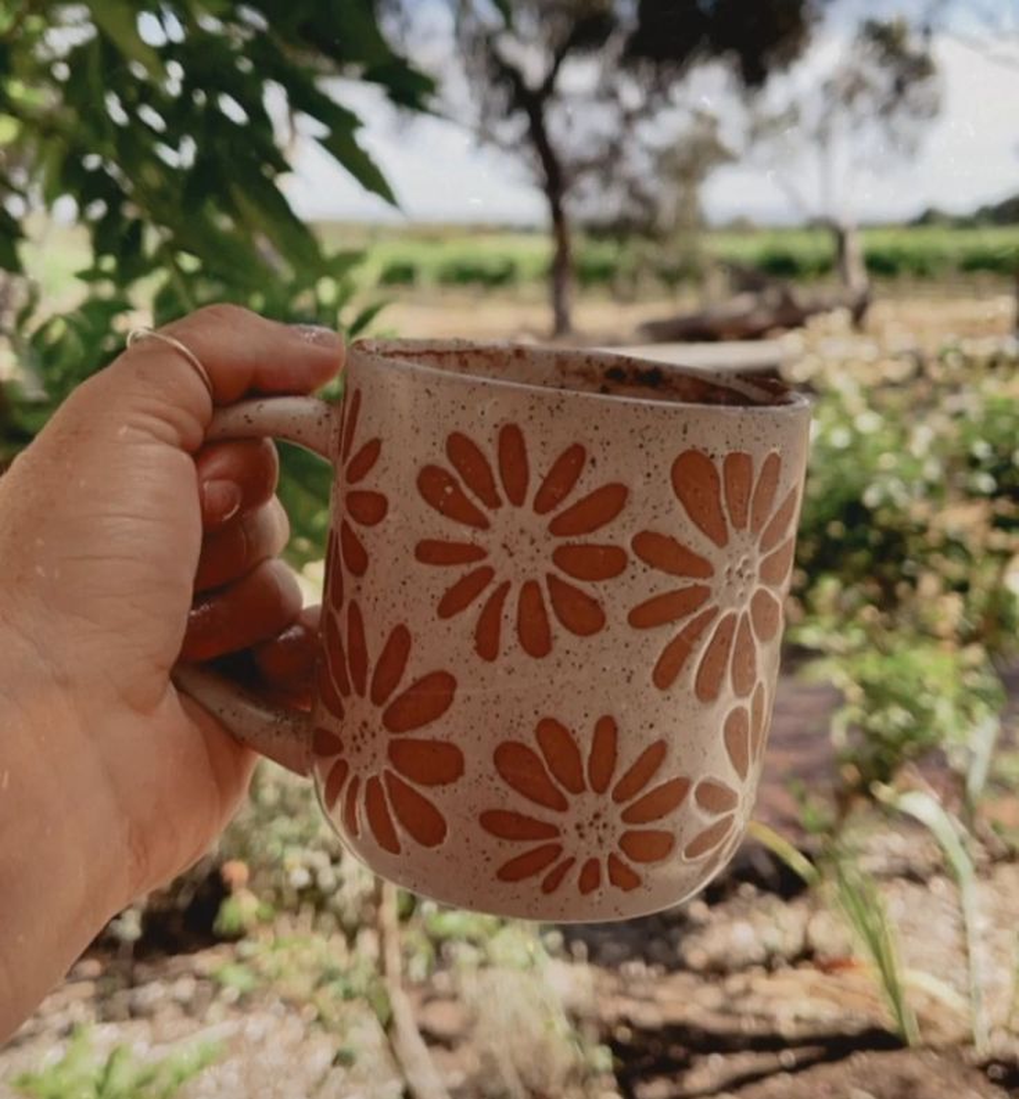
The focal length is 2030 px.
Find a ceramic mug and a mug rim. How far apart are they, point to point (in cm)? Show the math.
Ceramic mug: at (538, 618), depth ≈ 32.2 cm
Mug rim: at (602, 355), depth ≈ 37.9 cm
Offset across the image ≈ 4.9 cm
Depth offset = 37.9 − 32.2 = 5.7 cm
Straight-line distance = √(offset across the image² + depth offset²) = √(4.9² + 5.7²) = 7.5 cm
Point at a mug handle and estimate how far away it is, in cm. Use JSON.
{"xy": [211, 685], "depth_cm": 38.7}
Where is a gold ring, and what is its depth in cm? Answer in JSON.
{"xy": [178, 348], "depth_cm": 37.8}
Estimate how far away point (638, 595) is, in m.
0.322
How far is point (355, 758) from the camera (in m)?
0.346
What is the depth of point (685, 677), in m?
0.329
